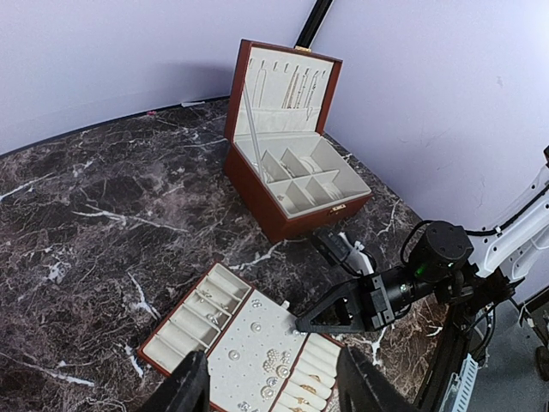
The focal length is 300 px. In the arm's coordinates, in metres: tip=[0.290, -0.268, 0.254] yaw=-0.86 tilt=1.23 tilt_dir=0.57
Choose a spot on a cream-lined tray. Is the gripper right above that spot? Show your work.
Cream-lined tray: at (268, 366)
Where the gripper would land: (185, 410)
Offset right in the image ≈ 0.084 m
Offset up in the image ≈ 0.057 m
Image right, in the arm's axes = (cos(yaw), sin(yaw)) = (cos(-0.86), sin(-0.86)) = (0.652, -0.758)
Image up, in the arm's axes = (-sin(yaw), cos(yaw)) = (0.758, 0.652)
Move = offset right * image right + offset up * image up = 0.084 * (0.652, -0.758) + 0.057 * (0.758, 0.652) = (0.098, -0.027) m
Goal = tip + move = (0.290, -0.268) + (0.098, -0.027) = (0.388, -0.295) m
Length of the move = sqrt(0.098^2 + (-0.027)^2) = 0.102 m
Lined up (within 0.02 m)? 0.102 >= 0.02, so no
